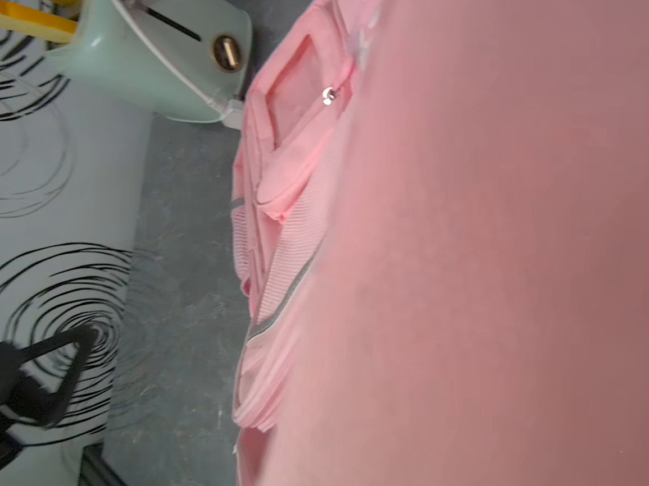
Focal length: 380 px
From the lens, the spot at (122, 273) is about 68.7 cm away.
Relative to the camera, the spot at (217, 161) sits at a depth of 51.0 cm.
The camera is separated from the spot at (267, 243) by 32.1 cm.
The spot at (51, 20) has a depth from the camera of 40.4 cm.
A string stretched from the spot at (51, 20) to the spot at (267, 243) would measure 28.4 cm.
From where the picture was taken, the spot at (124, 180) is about 69.7 cm away.
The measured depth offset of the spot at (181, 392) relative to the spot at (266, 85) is 19.4 cm.
